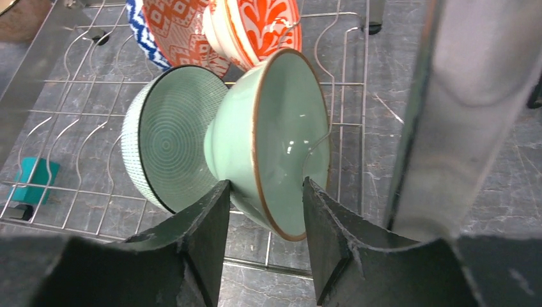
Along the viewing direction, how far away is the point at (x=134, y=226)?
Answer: Around 28.6 cm.
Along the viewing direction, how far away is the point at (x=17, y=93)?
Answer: Around 30.1 cm.
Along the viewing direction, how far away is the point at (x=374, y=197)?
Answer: Around 24.9 cm.
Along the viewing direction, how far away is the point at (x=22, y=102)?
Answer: Around 30.7 cm.
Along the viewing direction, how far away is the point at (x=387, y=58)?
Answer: Around 29.9 cm.
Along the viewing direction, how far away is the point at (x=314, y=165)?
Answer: Around 21.4 cm.
